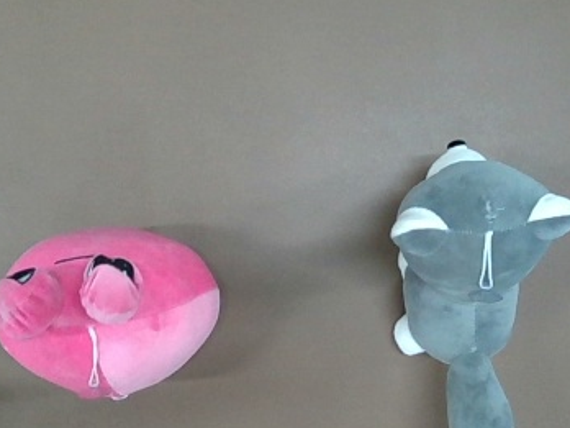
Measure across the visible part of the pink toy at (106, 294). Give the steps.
Actual size ~ 13.7 cm
Edges: (106, 228), (106, 396)
Size in the image = 396 - 228 = 168 px
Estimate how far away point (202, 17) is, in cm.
60.8
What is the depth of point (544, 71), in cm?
60.4
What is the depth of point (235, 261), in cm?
62.5
